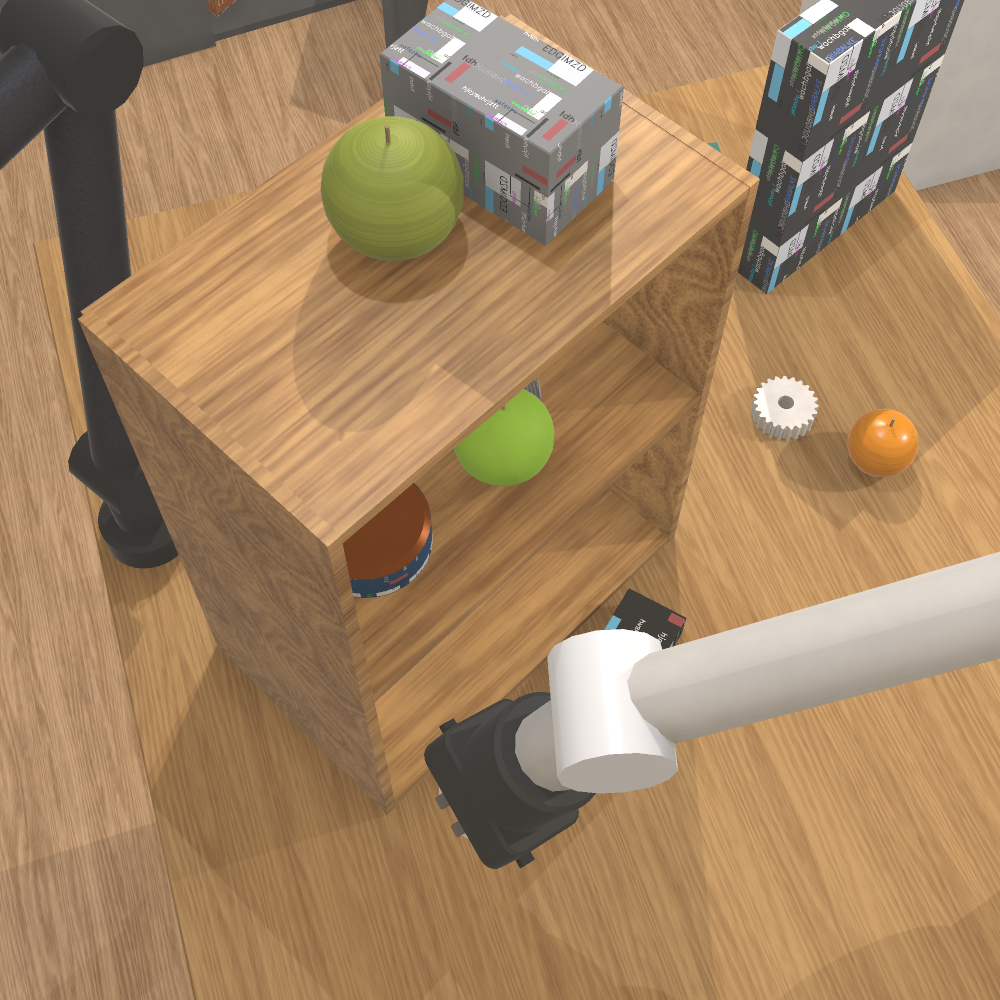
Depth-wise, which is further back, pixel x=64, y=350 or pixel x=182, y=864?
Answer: pixel x=64, y=350
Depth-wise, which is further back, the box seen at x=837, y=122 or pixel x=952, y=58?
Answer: pixel x=952, y=58
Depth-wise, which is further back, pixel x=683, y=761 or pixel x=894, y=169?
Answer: pixel x=894, y=169
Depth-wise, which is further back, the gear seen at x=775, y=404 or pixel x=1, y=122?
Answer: the gear seen at x=775, y=404
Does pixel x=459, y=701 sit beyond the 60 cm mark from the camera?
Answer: yes
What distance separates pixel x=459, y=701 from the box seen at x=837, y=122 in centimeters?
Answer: 57.8 cm
